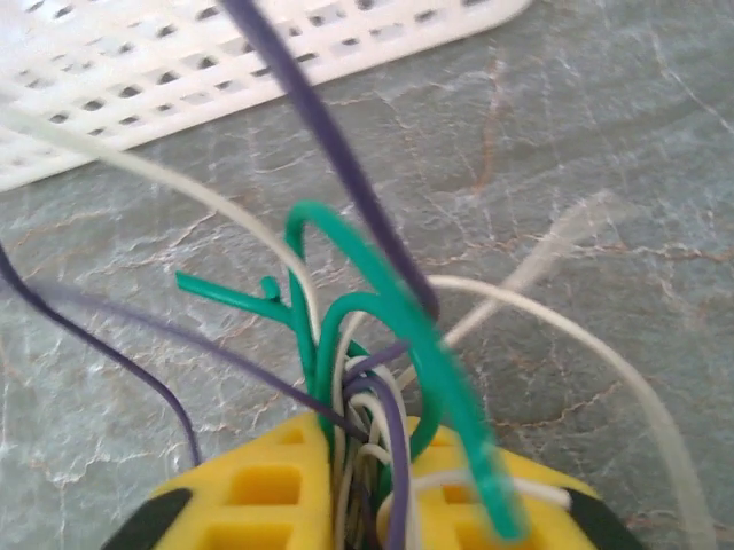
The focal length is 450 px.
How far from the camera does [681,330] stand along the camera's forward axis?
92 millimetres

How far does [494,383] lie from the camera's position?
3.93 inches

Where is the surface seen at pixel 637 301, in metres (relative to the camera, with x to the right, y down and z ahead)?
(0.057, 0.007, 0.095)

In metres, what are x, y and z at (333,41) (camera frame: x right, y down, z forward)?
(-0.009, -0.054, 0.106)

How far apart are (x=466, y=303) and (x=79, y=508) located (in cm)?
12.0

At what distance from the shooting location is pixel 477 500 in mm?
66

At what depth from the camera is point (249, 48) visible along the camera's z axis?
0.333ft

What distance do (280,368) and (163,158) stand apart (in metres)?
0.081

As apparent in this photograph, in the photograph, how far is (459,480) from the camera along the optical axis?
0.070 metres

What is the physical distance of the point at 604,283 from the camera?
9.8cm

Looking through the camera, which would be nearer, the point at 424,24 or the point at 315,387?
the point at 315,387

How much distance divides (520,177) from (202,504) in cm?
9.4

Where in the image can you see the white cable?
(541,308)

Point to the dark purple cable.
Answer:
(333, 149)

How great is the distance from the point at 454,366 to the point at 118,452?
96 mm

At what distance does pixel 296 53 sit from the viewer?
107 mm

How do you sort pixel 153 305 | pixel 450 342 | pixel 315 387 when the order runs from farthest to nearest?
pixel 153 305 → pixel 450 342 → pixel 315 387

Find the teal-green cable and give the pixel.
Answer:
(427, 338)

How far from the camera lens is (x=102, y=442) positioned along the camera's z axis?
0.126m

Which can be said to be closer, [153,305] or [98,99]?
[98,99]
